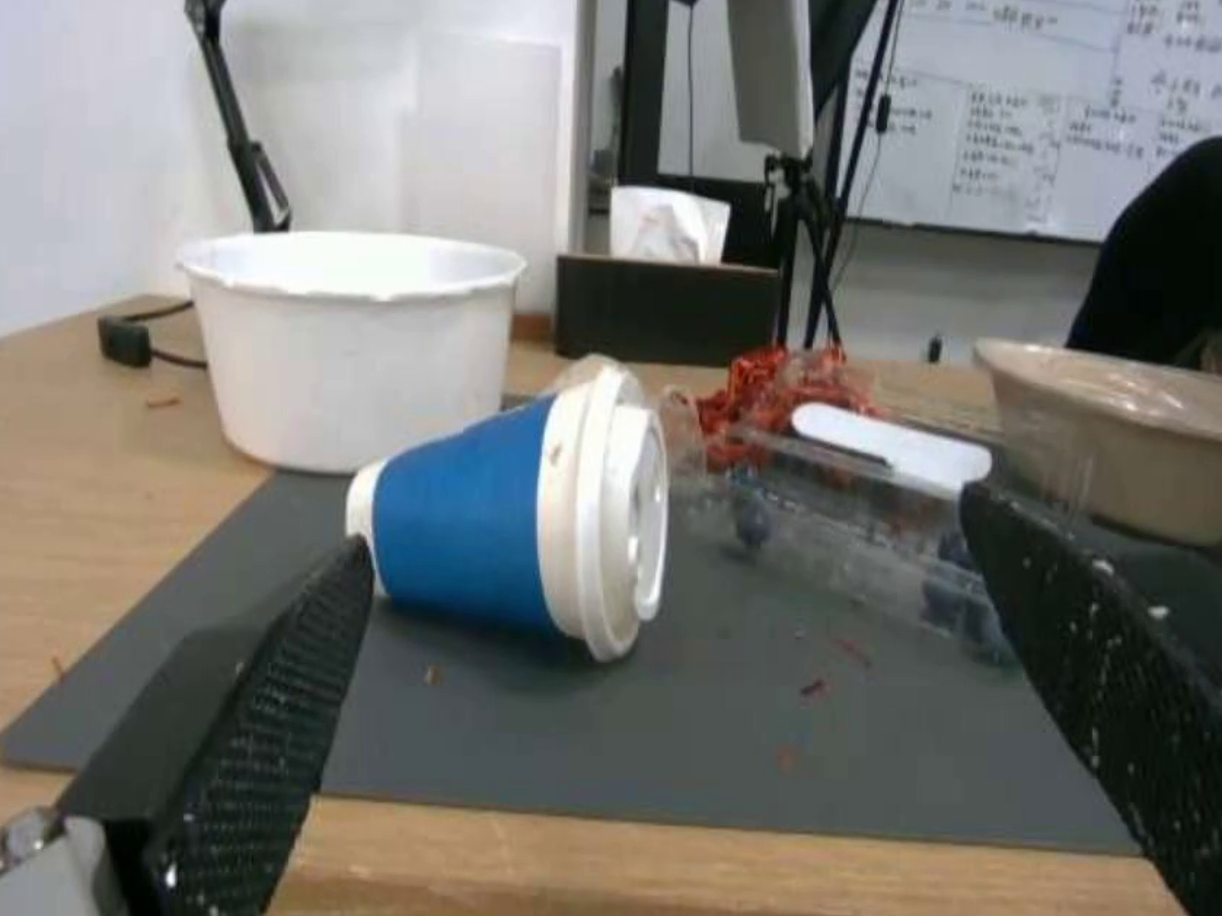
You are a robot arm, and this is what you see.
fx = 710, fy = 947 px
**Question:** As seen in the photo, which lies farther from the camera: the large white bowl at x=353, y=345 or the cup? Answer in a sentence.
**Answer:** The large white bowl is further.

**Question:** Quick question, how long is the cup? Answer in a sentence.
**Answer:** That's around 11.9 cm.

